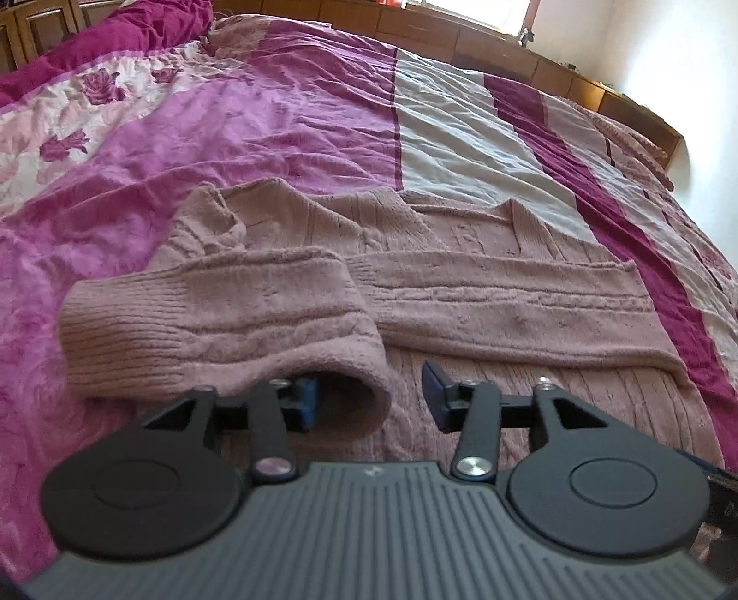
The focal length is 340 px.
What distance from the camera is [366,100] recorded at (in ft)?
1.964

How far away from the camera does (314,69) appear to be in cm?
69.8

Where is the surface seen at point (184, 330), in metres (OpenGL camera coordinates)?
(-0.093, -0.023, -0.150)

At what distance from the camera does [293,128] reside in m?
0.450

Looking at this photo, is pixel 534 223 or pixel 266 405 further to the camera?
pixel 534 223

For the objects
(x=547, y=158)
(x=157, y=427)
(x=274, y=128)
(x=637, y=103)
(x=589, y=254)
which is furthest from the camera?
(x=637, y=103)

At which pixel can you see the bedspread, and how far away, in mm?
(442, 138), 533 mm

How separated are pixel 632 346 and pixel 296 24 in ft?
3.976

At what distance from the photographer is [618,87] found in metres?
1.991

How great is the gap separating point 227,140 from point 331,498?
41.0cm

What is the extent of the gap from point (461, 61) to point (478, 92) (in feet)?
4.988

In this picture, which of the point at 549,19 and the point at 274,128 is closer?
the point at 274,128

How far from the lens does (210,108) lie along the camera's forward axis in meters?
0.462

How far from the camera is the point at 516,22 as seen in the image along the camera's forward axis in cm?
203.5

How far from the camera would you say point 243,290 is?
0.585 ft

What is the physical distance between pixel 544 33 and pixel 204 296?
3.229 meters

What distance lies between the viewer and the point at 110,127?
0.381m

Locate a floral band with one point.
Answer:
(69, 124)

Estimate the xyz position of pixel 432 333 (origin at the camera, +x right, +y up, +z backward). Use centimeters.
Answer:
(3.8, -3.3, -21.8)
